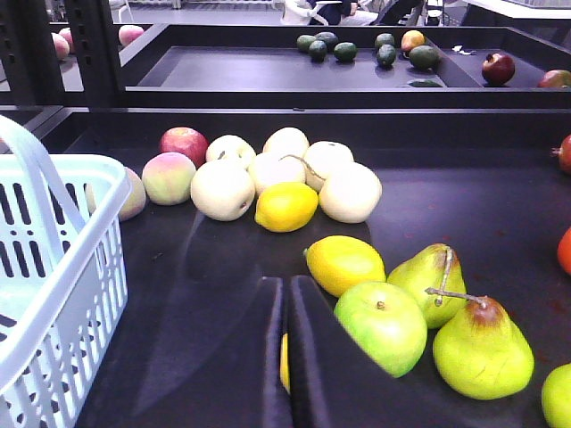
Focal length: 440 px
How far does point (368,159) lie from the point of view of this shot in m? Digits only. -> 0.790
How far does point (380,372) lie from the point of view of this shot in m? Digits only. -> 0.075
How far does point (508,157) lie from the point of view of this shot in m? Digits only. -> 0.800
How far does point (327,135) lie from the point of view of this shot in m? Digits only. -> 0.811
How far does point (294,58) lie from the point of view of this shot in m? Digits only. -> 1.403
How far does point (214,397) lie from the point of view of this shot in m? Digits only. -> 0.065
How far off is point (294,58) from point (214,397) in m? Digits only. -> 1.424
